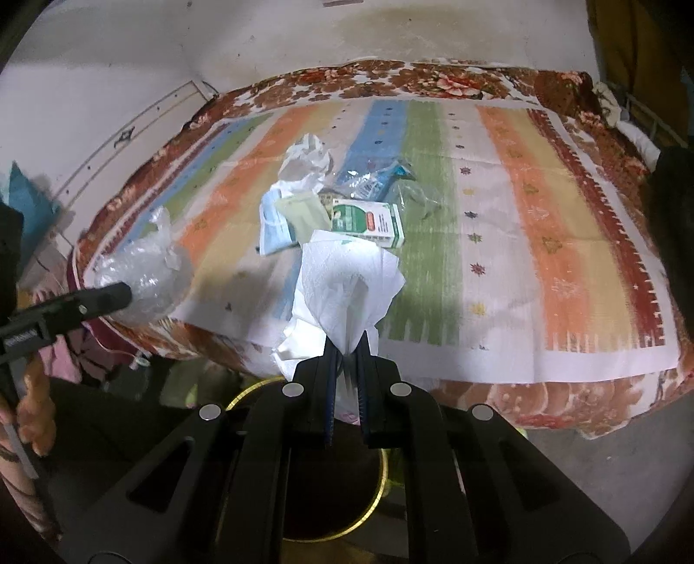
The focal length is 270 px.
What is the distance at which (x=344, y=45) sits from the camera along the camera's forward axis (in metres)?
0.888

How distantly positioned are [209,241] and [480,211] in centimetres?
49.1

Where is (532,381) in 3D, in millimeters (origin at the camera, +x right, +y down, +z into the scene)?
(216, 121, 230)

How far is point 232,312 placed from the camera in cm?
35.4

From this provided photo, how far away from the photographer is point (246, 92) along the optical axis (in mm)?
1089

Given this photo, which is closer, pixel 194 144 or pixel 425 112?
pixel 425 112

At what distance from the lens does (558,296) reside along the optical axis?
26.9 centimetres

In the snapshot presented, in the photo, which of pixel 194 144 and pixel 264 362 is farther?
pixel 194 144

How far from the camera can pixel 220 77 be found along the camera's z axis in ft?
3.604

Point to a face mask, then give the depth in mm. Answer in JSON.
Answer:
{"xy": [273, 230], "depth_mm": 384}

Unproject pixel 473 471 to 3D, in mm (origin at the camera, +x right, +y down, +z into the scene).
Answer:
(33, 50, 48)

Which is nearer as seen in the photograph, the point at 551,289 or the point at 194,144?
the point at 551,289

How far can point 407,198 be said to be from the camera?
43.2 cm

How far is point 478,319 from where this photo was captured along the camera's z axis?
0.937ft

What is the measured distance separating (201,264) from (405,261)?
34.6 cm

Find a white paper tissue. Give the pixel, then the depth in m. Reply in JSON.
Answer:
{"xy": [347, 278], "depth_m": 0.110}

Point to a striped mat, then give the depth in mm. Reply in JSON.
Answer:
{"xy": [521, 243], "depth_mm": 335}

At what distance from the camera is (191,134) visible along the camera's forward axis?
3.149 ft

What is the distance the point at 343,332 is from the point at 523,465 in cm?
8.2

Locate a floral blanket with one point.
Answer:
[564, 399]

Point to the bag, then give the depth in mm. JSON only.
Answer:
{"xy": [143, 269], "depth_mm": 150}

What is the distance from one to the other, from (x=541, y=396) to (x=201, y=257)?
570mm
